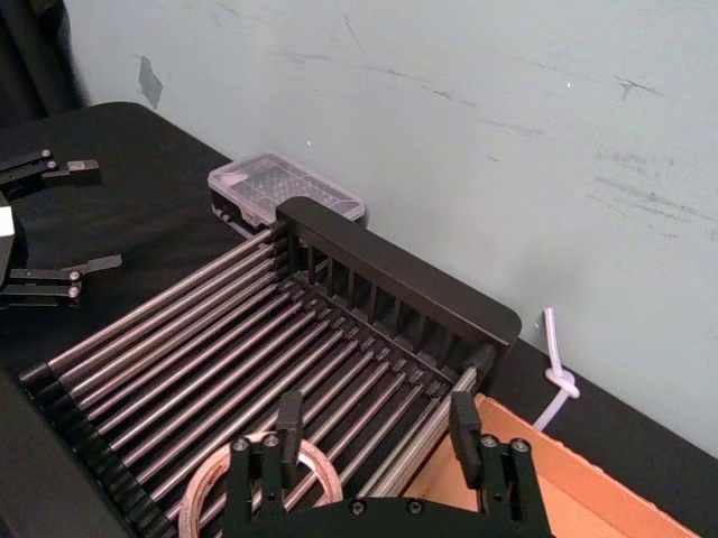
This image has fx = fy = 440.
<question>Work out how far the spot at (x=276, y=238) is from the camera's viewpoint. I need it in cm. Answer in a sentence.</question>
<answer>The distance between the lens and the spot at (x=276, y=238) is 36.7 centimetres.</answer>
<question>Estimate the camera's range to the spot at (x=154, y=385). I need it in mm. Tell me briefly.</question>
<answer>The spot at (x=154, y=385) is at a depth of 324 millimetres.</answer>
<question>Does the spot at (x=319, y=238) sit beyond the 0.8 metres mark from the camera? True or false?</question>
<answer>false</answer>
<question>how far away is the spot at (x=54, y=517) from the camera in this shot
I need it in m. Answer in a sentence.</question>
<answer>Relative to the camera, the spot at (x=54, y=517) sits at a depth of 0.190 metres.</answer>
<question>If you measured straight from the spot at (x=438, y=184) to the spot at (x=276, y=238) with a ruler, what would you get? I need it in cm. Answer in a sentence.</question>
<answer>A straight line from the spot at (x=438, y=184) to the spot at (x=276, y=238) would be 14.6 centimetres long.</answer>
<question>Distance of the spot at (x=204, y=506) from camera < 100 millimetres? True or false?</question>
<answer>false</answer>
